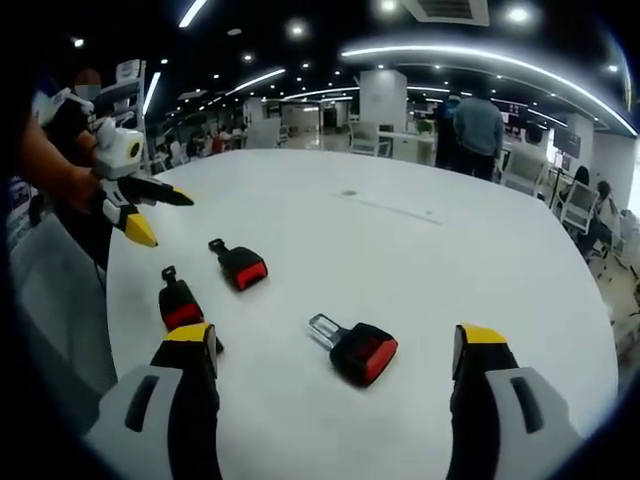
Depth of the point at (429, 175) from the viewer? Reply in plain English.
The estimated depth of the point at (429, 175) from the camera is 85.2 centimeters.
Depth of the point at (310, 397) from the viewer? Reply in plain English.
The estimated depth of the point at (310, 397) from the camera is 15.0 centimeters.
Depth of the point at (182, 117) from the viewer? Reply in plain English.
The estimated depth of the point at (182, 117) from the camera is 469.0 centimeters.
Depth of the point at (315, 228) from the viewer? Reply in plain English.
The estimated depth of the point at (315, 228) from the camera is 42.8 centimeters.
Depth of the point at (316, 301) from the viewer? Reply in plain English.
The estimated depth of the point at (316, 301) from the camera is 25.7 centimeters.
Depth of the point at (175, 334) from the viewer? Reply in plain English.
The estimated depth of the point at (175, 334) from the camera is 7.6 centimeters.
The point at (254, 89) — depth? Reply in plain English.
The distance between the lens and the point at (254, 89) is 525.5 centimeters.
